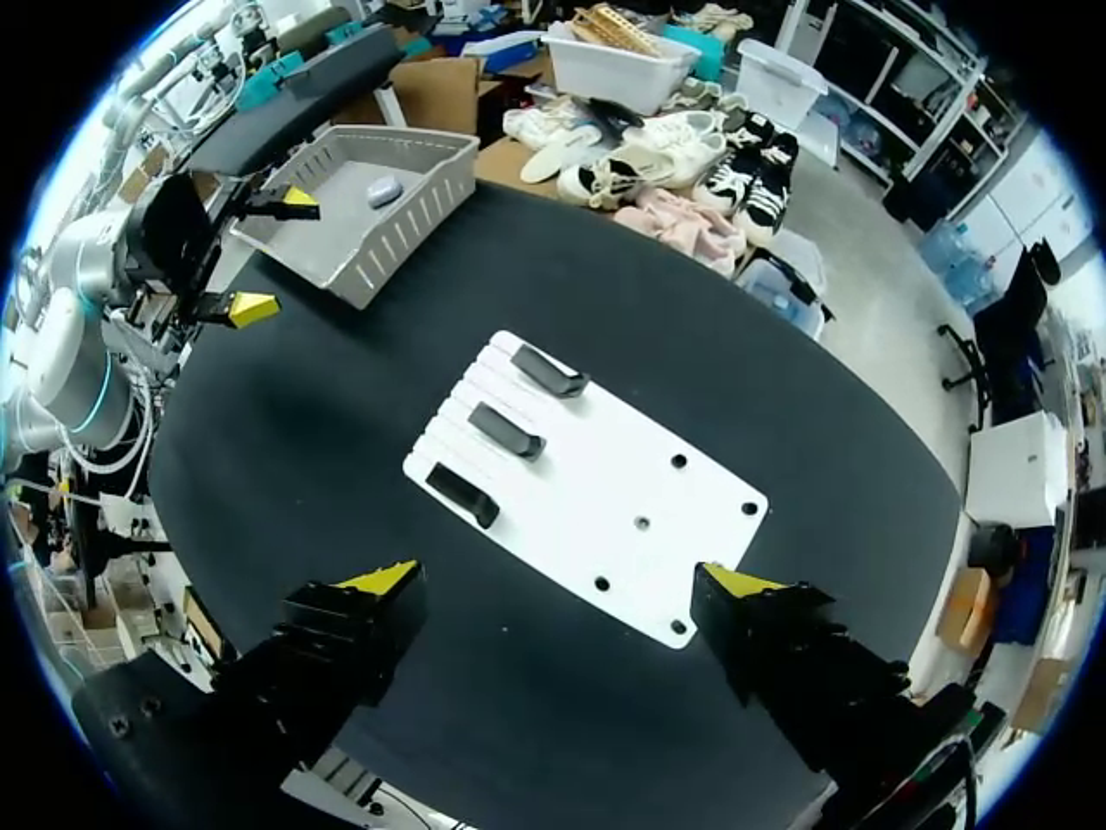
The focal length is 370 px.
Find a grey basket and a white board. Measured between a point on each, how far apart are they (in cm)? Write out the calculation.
Grey basket: at (355, 154), depth ≈ 40.0 cm
White board: at (605, 510), depth ≈ 29.6 cm
Gap across the image ≈ 65.2 cm
Depth gap = 40.0 − 29.6 = 10.4 cm
Total distance = √(gap across the image² + depth gap²) = √(65.2² + 10.4²) = 66.0 cm
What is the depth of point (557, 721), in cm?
26.5
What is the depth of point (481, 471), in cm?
30.4
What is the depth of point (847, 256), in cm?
127.1
